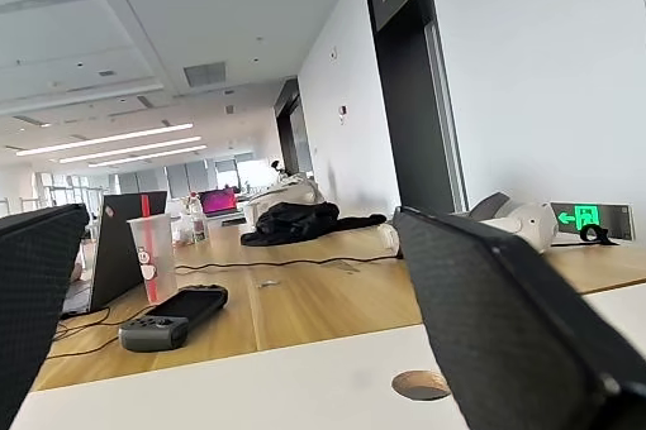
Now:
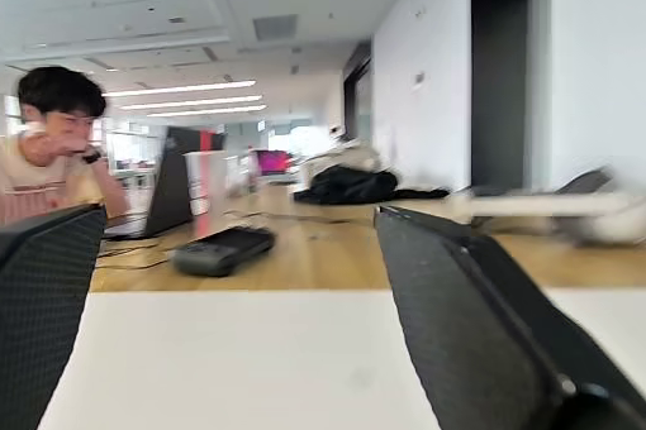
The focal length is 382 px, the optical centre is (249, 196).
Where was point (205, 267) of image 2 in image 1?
[157, 342]
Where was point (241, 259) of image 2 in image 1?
[193, 325]
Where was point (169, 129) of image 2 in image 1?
[108, 199]
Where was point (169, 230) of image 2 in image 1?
[120, 297]
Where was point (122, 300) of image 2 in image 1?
[74, 392]
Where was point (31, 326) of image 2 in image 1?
on the gripper
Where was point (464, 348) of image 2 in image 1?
on the gripper
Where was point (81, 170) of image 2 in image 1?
hidden
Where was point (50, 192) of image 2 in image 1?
out of view
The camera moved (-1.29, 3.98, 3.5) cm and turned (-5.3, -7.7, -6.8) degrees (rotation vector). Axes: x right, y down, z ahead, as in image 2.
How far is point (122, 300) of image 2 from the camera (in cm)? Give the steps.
In image 1: (74, 392)
Lens distortion: small
With the camera's turn undone = (74, 392) rotated by (5.3, 7.7, 6.8) degrees = (120, 324)
Parallax in y = 324 - 300 = 24 px
Pixels from centre = 324 - 196 = 128 px
Depth = (focal length * move down - pixels from centre * move ahead) / parallax = (382 * 3.98 - 128 * 3.5) / 24 = (1520.36 - 448) / 24 = 1072.36 / 24 = 44.7 cm
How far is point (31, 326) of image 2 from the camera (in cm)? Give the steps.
In image 1: it moves with the camera, so can't triangulate
Depth by eye ~ 6.9 cm
